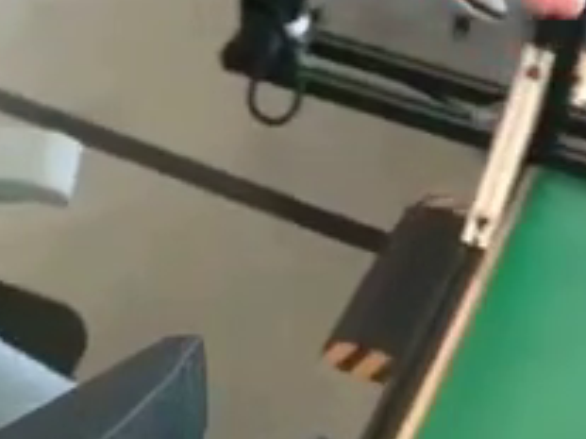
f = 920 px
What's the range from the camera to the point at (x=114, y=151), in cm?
207.7 centimetres
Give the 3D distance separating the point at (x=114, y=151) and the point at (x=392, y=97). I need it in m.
1.384 metres
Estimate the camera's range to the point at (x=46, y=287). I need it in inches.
70.0 inches
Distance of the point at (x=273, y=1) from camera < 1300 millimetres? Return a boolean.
True
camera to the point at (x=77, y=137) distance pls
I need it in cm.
211.1 centimetres
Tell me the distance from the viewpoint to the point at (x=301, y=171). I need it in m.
2.026 metres
